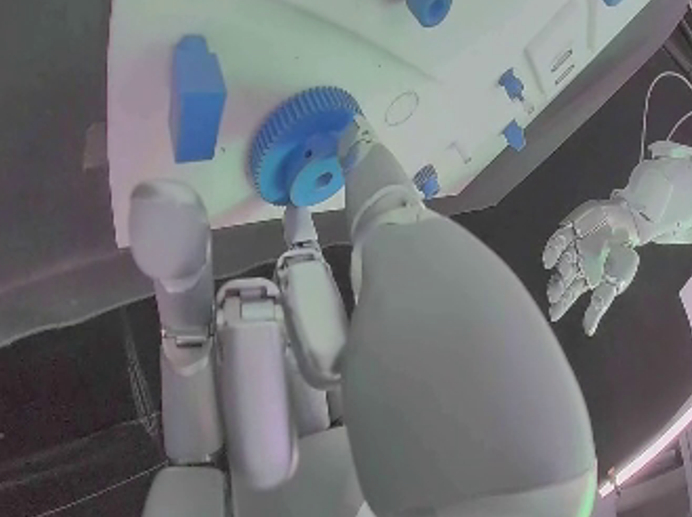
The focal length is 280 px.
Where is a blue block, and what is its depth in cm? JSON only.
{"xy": [198, 93], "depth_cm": 5.5}
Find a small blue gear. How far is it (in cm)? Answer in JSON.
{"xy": [293, 156], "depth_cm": 11.8}
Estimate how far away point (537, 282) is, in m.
0.900
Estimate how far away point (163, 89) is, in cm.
6.9
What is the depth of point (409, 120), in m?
0.173
